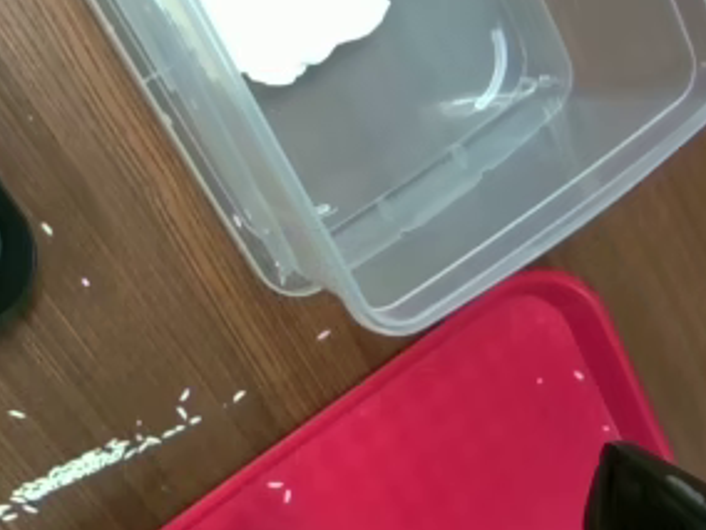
How far is point (272, 48) from where the picture was taken? Answer: The z-distance from the camera to point (272, 48) is 329 mm.
Tell me if point (421, 274) is nearer to the camera than 700 mm. Answer: yes
Report the depth value at point (103, 207). Answer: The distance from the camera to point (103, 207) comes out to 324 mm.
Find the distance between point (573, 257) and the camera. Answer: In this image, the depth of point (573, 257) is roughly 440 mm.
depth of point (682, 51) Answer: Relative to the camera, point (682, 51) sits at a depth of 335 mm.
In this picture, how far from the camera is point (423, 434)? Answer: The z-distance from the camera to point (423, 434) is 410 mm.
